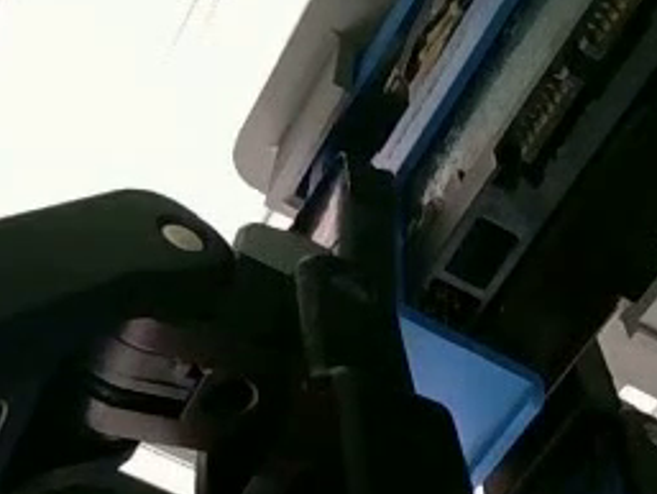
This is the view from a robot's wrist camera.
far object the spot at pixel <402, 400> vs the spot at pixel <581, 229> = The spot at pixel <581, 229>.
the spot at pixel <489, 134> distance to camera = 12.8 cm.
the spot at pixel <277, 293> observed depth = 11.5 cm.
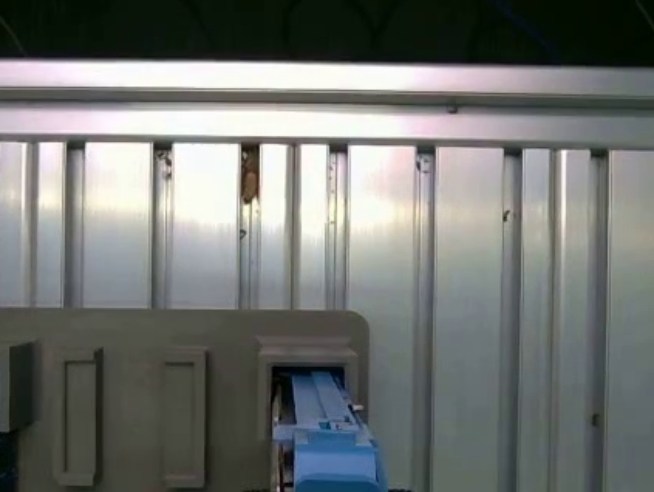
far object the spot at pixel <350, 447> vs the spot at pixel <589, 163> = The spot at pixel <589, 163>.
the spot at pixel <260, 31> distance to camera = 113.0 cm.
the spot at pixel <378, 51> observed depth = 114.2 cm.
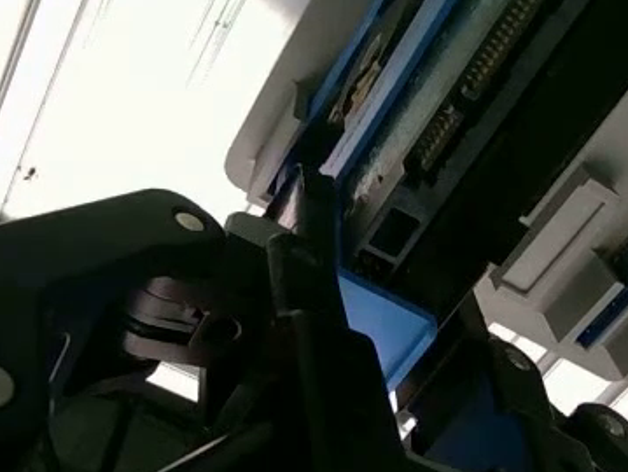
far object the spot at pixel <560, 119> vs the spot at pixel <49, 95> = The spot at pixel <49, 95>.
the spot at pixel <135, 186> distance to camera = 28.4 cm.
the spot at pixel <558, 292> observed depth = 28.9 cm.
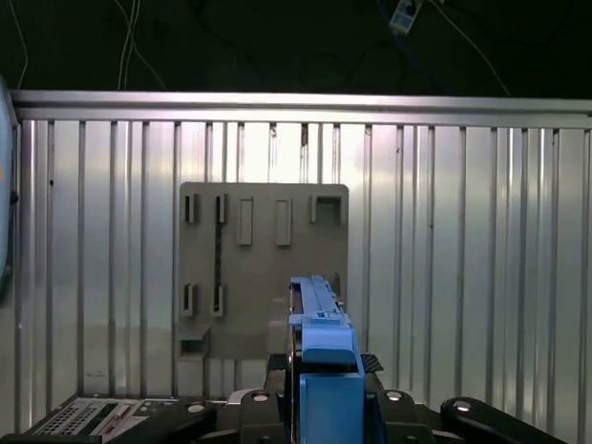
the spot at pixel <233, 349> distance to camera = 46.7 cm.
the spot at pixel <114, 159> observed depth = 47.9 cm.
